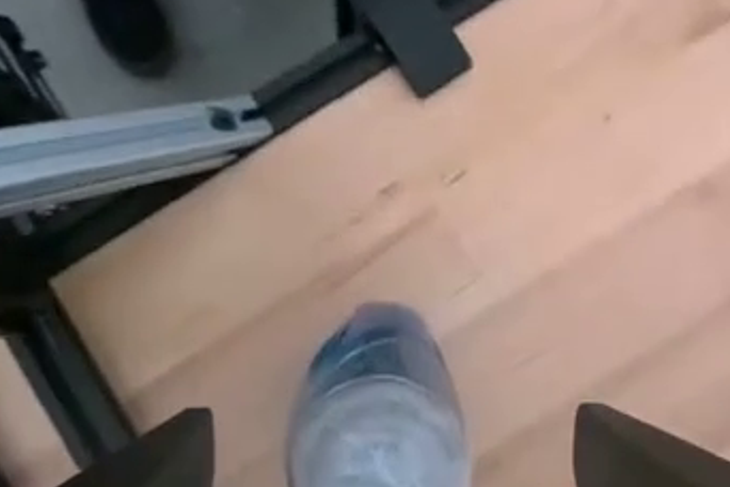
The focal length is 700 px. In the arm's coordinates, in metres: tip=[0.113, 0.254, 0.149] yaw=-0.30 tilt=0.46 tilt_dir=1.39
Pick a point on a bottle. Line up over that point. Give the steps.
Bottle: at (378, 468)
Going straight down, the gripper lands at: (401, 436)
Error right in the image ≈ -0.003 m
Error up in the image ≈ -0.005 m
Image right, in the arm's axes = (cos(yaw), sin(yaw)) = (cos(-0.30), sin(-0.30)) = (0.955, -0.296)
Image up, in the arm's axes = (-sin(yaw), cos(yaw)) = (0.296, 0.955)
Move = error right * image right + error up * image up = -0.003 * (0.955, -0.296) + (-0.005) * (0.296, 0.955) = (-0.004, -0.004) m
Goal = tip + move = (0.113, 0.254) + (-0.004, -0.004) = (0.109, 0.250) m
Distance to move = sqrt((-0.004)^2 + (-0.004)^2) = 0.006 m
Already lined up (within 0.02 m)? 0.006 < 0.02, so yes
